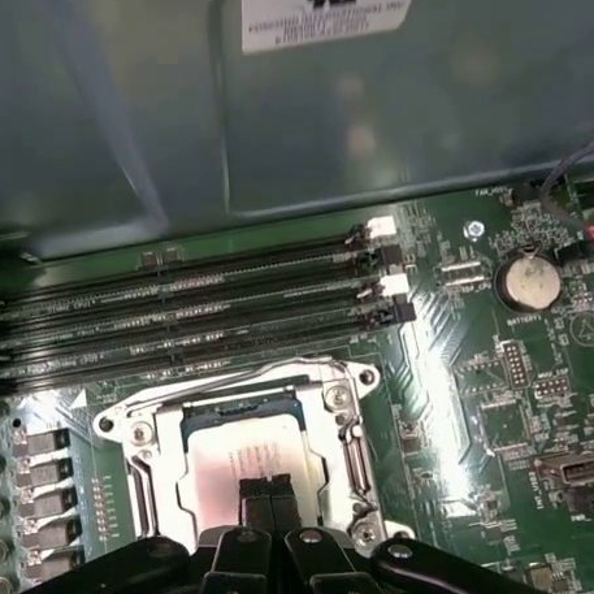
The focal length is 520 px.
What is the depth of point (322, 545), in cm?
10.8
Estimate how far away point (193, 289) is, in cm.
18.8
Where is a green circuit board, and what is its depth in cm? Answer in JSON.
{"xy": [495, 390], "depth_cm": 18.5}
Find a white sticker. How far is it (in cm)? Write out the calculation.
Pixel: (287, 13)
Opposite edges: (242, 20), (410, 0)
Size in pixels = sqrt((410 - 242)^2 + (20 - 0)^2) = 169 px
Real size: about 3.0 cm
Distance = focal length * real size / size in pixels = 520 * 3.0 / 169 = 9.2 cm
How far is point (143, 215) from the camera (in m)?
0.17
